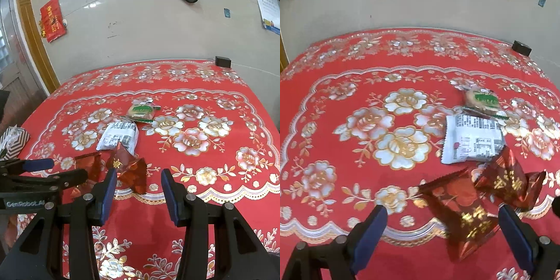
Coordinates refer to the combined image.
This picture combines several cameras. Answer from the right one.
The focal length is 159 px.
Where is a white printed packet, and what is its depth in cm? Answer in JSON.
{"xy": [473, 140], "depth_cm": 16.6}
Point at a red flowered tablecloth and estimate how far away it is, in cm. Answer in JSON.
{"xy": [341, 192], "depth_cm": 13.4}
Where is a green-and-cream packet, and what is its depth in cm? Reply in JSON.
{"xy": [483, 99], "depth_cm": 19.8}
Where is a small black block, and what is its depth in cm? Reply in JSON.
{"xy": [521, 47], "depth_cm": 40.4}
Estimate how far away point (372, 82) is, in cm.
21.3
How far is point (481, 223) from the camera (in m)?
0.121
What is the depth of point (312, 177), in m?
0.133
